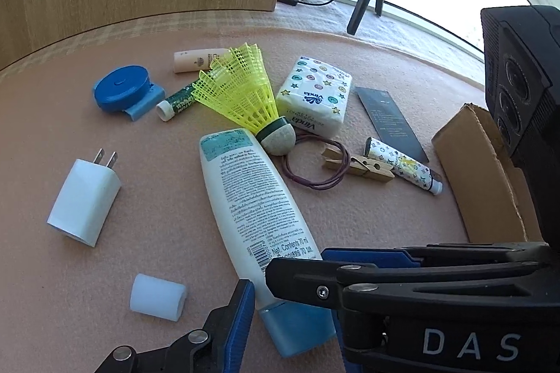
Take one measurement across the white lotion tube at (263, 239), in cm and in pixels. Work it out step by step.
True size: about 4.5 cm
Edges: (229, 256), (304, 220)
Apparent size = sqrt((304 - 229)^2 + (256 - 220)^2) = 83 px
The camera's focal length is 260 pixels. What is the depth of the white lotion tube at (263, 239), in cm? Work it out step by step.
Distance = focal length * true size / apparent size = 260 * 4.5 / 83 = 14.1 cm
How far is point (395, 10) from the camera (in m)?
0.417
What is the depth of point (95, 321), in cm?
11.2
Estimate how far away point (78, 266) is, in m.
0.119
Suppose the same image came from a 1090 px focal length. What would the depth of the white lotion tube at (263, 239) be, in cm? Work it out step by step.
Distance = focal length * true size / apparent size = 1090 * 4.5 / 83 = 59.1 cm
